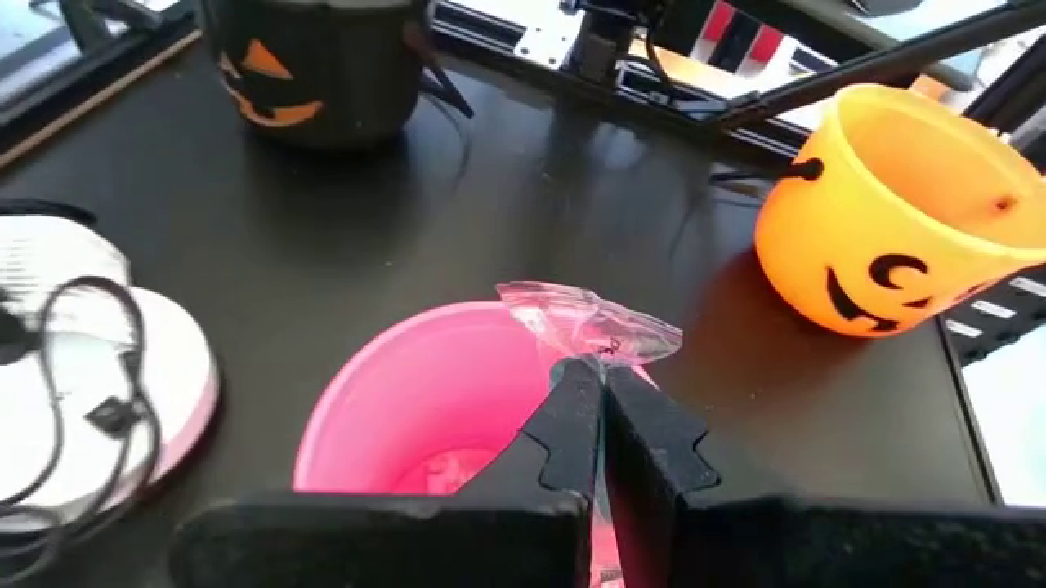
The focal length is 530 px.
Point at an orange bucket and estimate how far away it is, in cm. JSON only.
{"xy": [891, 236], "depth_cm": 32.9}
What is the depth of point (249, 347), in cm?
31.4
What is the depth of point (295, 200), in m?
0.387
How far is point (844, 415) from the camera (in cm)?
38.1
